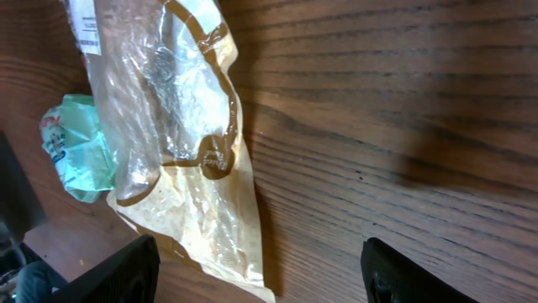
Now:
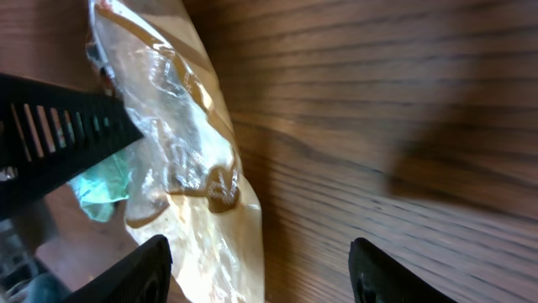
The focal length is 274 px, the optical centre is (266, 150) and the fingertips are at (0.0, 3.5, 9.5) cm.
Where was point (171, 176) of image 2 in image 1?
[163, 148]
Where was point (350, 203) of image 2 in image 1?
[334, 174]
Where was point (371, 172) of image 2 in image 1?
[356, 144]
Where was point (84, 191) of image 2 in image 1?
[69, 177]
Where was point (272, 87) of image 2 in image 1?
[257, 60]
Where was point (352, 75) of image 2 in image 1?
[335, 46]
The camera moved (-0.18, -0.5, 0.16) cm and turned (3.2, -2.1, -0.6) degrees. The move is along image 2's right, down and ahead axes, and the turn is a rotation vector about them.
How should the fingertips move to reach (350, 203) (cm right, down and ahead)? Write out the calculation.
In image 1: (334, 174)
Lens distortion: small
With the camera's turn undone = (334, 174) rotated by (-3.2, 2.1, 0.6) degrees = (345, 191)
Shift in y = 191 - 203 = -12 px
Pixels from centre = 191 - 150 = 41 px
Depth = (focal length * move down - pixels from centre * move ahead) / shift = (274 * (-0.5) - 41 * 0.16) / (-12) = (-137 - 6.56) / (-12) = -143.56 / (-12) = 12.0 cm
Right of the camera = (x - centre x) * depth / focal length = (350 - 266) * 12.0 / 274 = 3.7 cm
Down from the camera = (y - centre y) * depth / focal length = (203 - 150) * 12.0 / 274 = 2.3 cm
From the fingertips = (right, down, depth) - fingertips = (3.7, 2.3, 12.0) - (0.0, 3.5, 9.5) = (3.7, -1.2, 2.5) cm
Would the fingertips close on that exact spot? no
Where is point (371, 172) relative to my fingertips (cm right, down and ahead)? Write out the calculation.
In image 1: (356, 144)
Lens distortion: small
With the camera's turn undone = (356, 144) rotated by (-3.2, 2.1, 0.6) degrees = (367, 160)
Shift in y = 160 - 172 = -12 px
Pixels from centre = 160 - 150 = 10 px
Depth = (focal length * move down - pixels from centre * move ahead) / shift = (274 * (-0.5) - 10 * 0.16) / (-12) = (-137 - 1.6) / (-12) = -138.6 / (-12) = 11.5 cm
Right of the camera = (x - centre x) * depth / focal length = (371 - 266) * 11.5 / 274 = 4.4 cm
Down from the camera = (y - centre y) * depth / focal length = (172 - 150) * 11.5 / 274 = 0.9 cm
From the fingertips = (right, down, depth) - fingertips = (4.4, 0.9, 11.5) - (0.0, 3.5, 9.5) = (4.4, -2.6, 2.0) cm
Would the fingertips close on that exact spot? no
